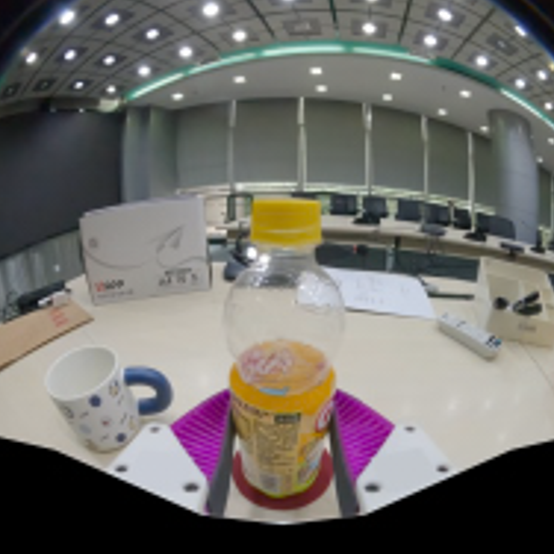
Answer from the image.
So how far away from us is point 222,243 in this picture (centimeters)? Approximately 543.1 cm
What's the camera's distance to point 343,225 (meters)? Approximately 1.825 m
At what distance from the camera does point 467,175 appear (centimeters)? Approximately 448.1 cm
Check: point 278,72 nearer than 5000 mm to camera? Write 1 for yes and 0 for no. 1
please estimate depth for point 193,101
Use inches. Approximately 164.4 in
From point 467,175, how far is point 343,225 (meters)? Approximately 5.247 m
